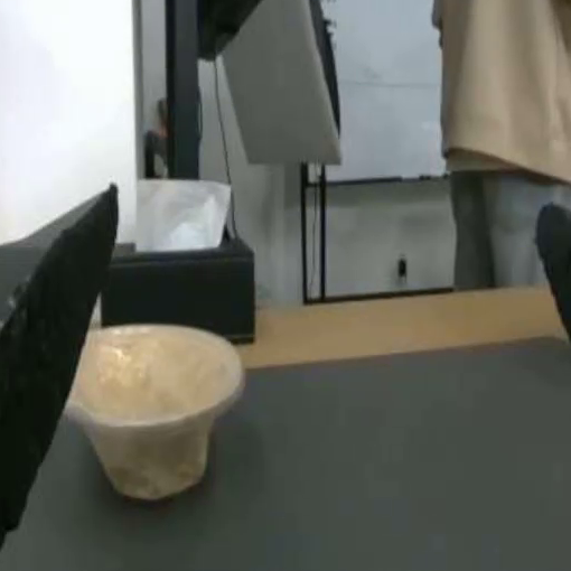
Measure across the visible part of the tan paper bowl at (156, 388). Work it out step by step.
Real size ~ 15.0 cm
Opposite edges: (125, 494), (175, 327)
Apparent size = sqrt((175 - 125)**2 + (494 - 327)**2) = 174 px
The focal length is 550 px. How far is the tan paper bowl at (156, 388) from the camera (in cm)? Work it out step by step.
Distance = focal length * real size / apparent size = 550 * 15.0 / 174 = 47.4 cm
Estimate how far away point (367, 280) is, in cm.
324.5
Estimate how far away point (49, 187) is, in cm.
83.1
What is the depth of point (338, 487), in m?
0.428
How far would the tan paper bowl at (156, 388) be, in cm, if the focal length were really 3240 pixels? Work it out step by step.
Distance = focal length * real size / apparent size = 3240 * 15.0 / 174 = 279.3 cm
